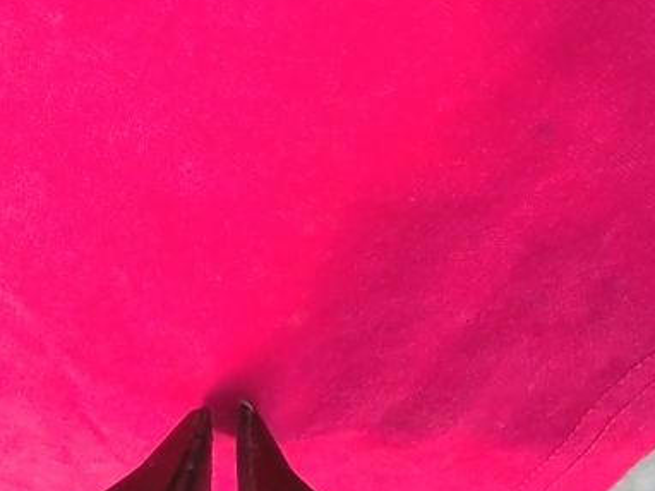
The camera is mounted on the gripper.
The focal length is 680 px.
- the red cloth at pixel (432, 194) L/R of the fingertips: Right
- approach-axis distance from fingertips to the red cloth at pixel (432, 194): 1.1 cm
